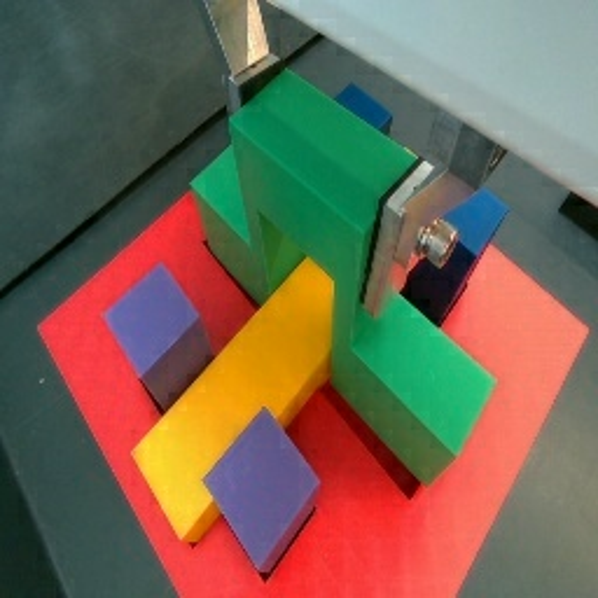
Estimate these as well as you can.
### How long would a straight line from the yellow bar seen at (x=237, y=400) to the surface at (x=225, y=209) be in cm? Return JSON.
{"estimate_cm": 7.6}

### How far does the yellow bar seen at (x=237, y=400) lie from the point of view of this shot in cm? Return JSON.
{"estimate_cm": 16.8}

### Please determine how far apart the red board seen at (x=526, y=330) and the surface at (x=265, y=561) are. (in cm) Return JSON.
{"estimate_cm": 17.9}

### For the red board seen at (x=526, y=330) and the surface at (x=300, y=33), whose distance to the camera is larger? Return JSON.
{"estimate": "surface at (x=300, y=33)"}

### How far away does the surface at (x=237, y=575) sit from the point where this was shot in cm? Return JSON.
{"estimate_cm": 16.6}

